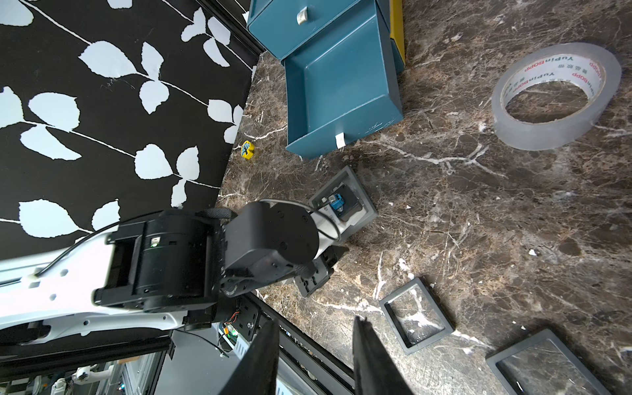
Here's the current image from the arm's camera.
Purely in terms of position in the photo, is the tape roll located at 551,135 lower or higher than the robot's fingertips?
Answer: Higher.
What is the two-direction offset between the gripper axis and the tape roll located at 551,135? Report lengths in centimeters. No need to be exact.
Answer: Right: 26 centimeters and up: 4 centimeters.
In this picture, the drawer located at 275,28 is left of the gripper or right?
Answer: Left.
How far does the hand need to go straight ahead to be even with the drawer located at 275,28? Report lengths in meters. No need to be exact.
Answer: 0.37 meters.
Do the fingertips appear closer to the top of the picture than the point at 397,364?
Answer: Yes.
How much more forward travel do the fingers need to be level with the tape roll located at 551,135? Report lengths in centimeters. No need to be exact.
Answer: 19 centimeters.
